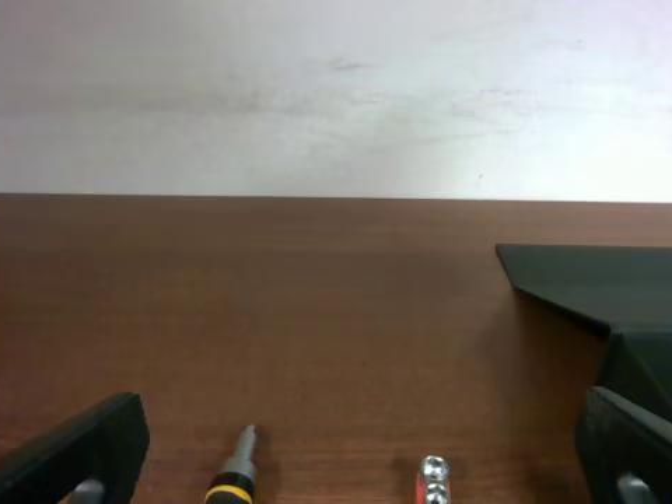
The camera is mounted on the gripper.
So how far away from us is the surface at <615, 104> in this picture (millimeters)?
Its depth is about 552mm.
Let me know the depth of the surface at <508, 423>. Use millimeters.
Estimated at 303mm.
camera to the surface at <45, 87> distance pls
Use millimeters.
It's 596mm away.
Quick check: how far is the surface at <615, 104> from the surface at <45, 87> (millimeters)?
Estimated: 724mm.
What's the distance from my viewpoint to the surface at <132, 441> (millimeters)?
93mm.
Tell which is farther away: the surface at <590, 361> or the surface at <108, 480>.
Looks like the surface at <590, 361>.
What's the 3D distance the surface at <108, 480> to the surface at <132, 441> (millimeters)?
Just about 9mm.
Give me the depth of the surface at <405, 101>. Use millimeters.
About 573mm.
